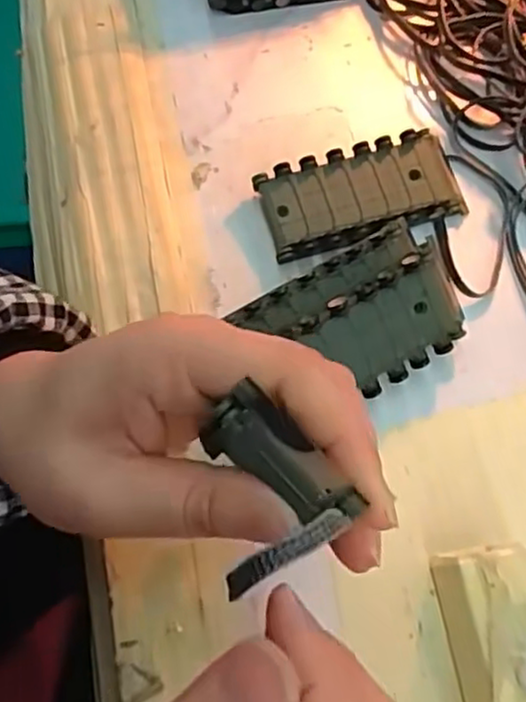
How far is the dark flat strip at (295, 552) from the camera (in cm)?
14.7
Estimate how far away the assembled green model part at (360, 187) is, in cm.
32.8
